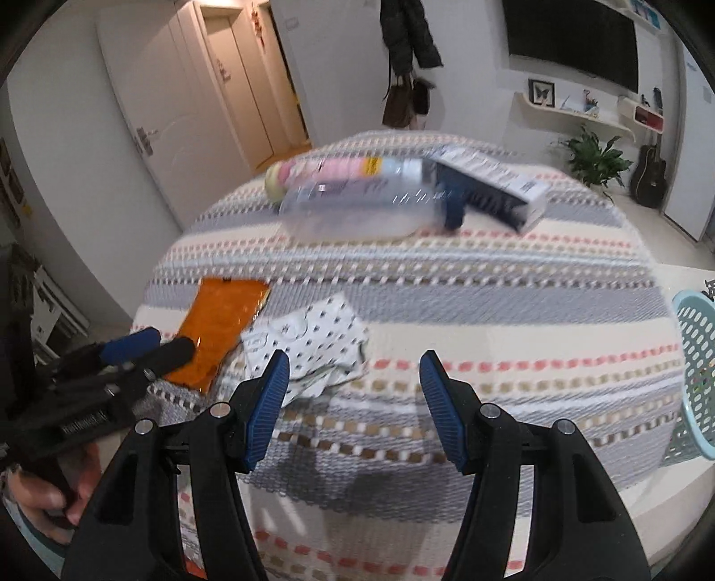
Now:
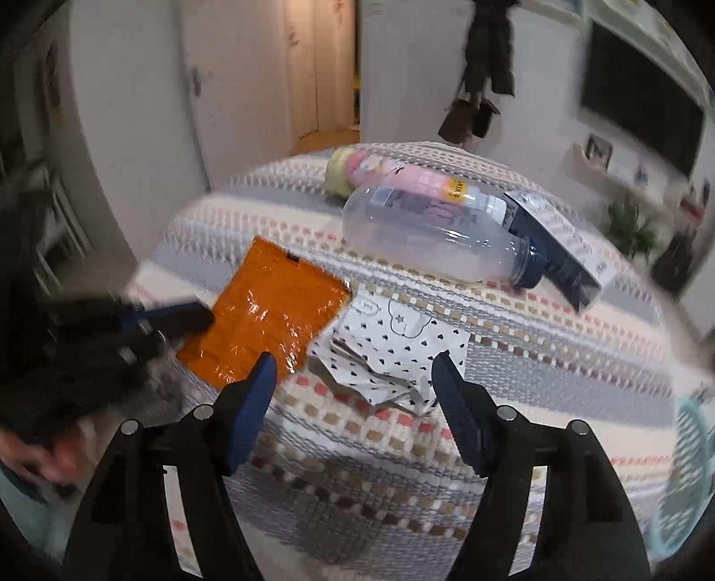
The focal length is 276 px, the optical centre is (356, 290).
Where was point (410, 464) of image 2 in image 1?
[374, 398]
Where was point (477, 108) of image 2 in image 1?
[412, 88]
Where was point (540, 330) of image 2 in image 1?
[480, 258]
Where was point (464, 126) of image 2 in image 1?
[406, 108]
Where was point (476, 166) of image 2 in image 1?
[405, 141]
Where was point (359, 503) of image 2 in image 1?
[336, 443]
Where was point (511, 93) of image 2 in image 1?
[439, 64]
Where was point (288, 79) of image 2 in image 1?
[231, 114]
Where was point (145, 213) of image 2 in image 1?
[132, 278]
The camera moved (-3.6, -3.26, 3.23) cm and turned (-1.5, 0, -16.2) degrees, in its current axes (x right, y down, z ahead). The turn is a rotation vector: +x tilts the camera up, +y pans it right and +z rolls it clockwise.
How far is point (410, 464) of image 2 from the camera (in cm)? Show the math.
Same point in image 1: (374, 398)
Lens distortion: too large to triangulate
Depth ≈ 12.5 cm
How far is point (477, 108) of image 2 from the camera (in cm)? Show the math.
Same point in image 1: (412, 88)
Lens distortion: too large to triangulate
Depth ≈ 105.3 cm
